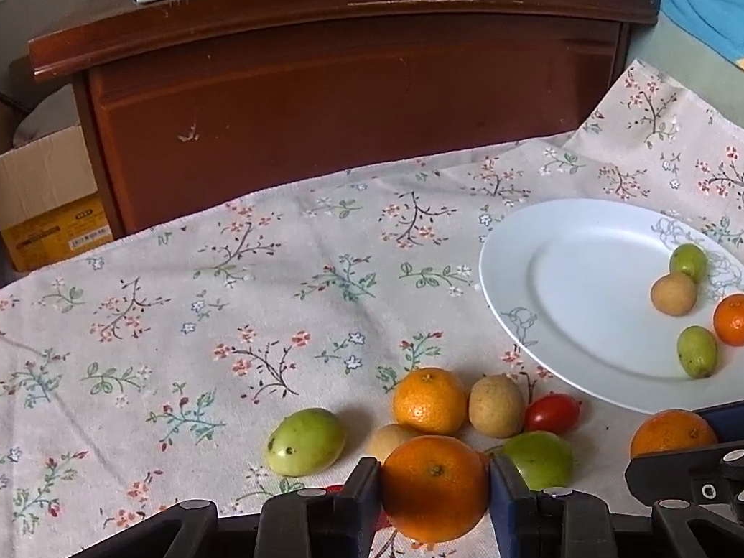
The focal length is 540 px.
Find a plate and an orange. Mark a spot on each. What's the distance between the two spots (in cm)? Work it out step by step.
Plate: at (567, 273), depth ≈ 33.9 cm
Orange: at (436, 484), depth ≈ 14.3 cm
Offset in the image plane ≈ 11.8 cm
Depth offset = 33.9 − 14.3 = 19.6 cm
Total distance = √(offset in the image plane² + depth offset²) = √(11.8² + 19.6²) = 22.9 cm
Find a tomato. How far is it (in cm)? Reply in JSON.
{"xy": [555, 413], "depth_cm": 24.7}
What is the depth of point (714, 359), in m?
0.270
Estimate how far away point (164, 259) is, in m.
0.330
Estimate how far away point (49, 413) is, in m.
0.237
